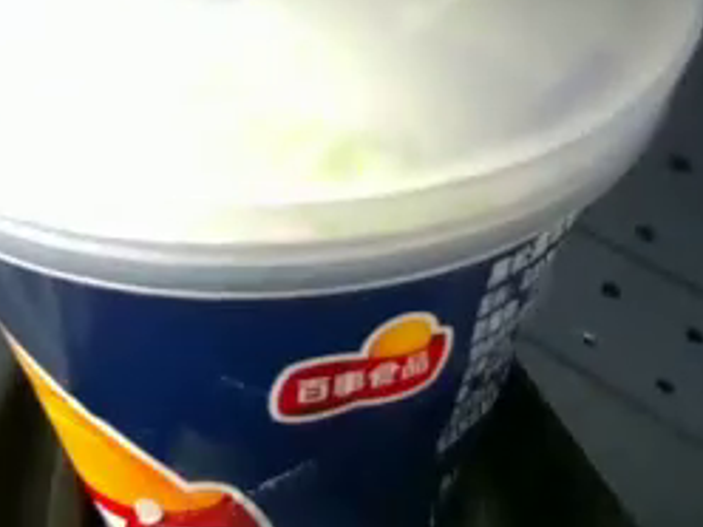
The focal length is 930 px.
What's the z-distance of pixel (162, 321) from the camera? 2.5 inches
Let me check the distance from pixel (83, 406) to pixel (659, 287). 9.1 inches
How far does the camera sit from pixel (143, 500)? 3.2 inches
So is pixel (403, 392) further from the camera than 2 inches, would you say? Yes
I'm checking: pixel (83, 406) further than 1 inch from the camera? Yes
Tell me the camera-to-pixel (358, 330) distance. 2.6 inches
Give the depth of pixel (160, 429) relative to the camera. 2.8 inches
